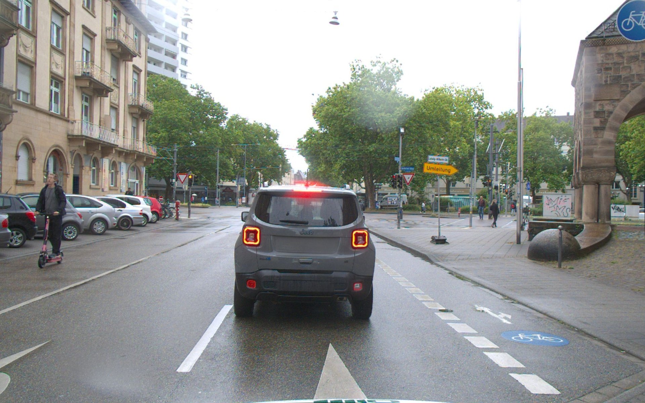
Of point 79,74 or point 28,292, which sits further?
point 79,74

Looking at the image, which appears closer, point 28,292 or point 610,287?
point 28,292

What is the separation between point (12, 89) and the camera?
26.2 meters

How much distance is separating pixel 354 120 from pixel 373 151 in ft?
15.6

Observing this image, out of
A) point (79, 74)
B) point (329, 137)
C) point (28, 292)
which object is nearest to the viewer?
point (28, 292)

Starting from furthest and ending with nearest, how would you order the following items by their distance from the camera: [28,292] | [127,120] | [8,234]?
[127,120] > [8,234] > [28,292]

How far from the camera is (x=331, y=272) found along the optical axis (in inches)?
253

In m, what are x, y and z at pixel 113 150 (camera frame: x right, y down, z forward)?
(-14.96, -3.20, 37.83)

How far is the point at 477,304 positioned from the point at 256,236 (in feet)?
12.5

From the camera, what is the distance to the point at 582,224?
61.6 ft

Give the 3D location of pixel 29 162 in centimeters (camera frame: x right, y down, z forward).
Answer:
(-1546, -175, 2812)

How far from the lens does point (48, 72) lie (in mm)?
29829

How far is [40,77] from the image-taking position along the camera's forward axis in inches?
1141

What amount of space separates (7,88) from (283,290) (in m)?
25.1

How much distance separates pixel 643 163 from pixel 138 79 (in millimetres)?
58602

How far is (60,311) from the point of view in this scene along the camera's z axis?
733 cm

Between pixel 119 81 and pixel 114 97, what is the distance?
163cm

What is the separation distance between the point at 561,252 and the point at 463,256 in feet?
8.29

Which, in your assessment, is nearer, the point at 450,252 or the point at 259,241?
the point at 259,241

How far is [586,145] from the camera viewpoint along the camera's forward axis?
1886 cm

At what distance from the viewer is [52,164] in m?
31.3

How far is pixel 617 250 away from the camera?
558 inches

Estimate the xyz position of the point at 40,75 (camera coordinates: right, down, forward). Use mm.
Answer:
(-15346, -6272, 28954)
